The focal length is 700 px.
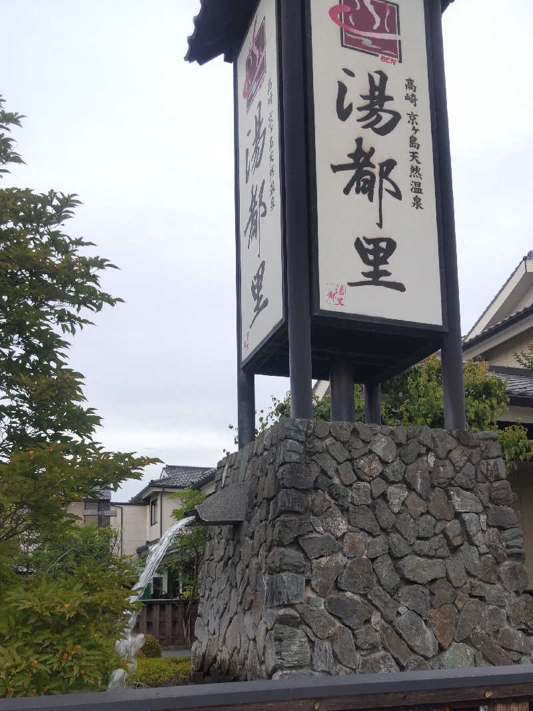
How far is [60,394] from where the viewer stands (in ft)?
26.1

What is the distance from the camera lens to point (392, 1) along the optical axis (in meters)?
10.3

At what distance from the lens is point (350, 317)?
350 inches

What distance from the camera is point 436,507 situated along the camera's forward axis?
861cm

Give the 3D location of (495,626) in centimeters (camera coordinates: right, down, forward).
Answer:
(272, 322, 834)

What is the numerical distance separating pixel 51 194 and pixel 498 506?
695 cm

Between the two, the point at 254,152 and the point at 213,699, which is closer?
the point at 213,699

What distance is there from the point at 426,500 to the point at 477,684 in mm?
6099

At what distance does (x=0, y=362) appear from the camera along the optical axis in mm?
8352

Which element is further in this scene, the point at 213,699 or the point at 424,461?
the point at 424,461

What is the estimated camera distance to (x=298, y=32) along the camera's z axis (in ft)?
31.4

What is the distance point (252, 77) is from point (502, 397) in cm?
727

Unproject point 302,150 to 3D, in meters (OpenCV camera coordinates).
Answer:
(0.48, -2.72, 9.28)

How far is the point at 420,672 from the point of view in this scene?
8.79 ft

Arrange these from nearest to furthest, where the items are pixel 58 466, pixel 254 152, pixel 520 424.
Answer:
pixel 58 466 < pixel 254 152 < pixel 520 424

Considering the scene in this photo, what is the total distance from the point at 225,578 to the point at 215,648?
94cm

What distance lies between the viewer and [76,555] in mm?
25656

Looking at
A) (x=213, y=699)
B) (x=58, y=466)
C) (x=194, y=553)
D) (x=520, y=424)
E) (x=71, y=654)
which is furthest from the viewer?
(x=194, y=553)

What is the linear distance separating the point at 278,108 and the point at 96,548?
67.2 feet

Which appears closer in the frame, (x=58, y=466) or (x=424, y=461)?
(x=58, y=466)

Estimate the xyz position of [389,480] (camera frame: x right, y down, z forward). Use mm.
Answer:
(1496, 1525, 8539)

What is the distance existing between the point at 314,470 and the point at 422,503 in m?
1.47

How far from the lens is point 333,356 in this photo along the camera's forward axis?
1038 centimetres
